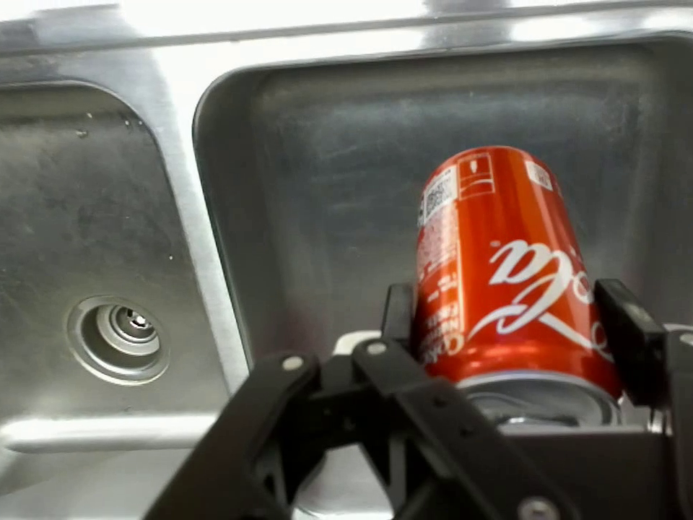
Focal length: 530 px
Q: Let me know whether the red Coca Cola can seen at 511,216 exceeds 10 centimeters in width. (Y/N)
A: N
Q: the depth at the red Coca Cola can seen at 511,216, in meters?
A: 0.15 meters
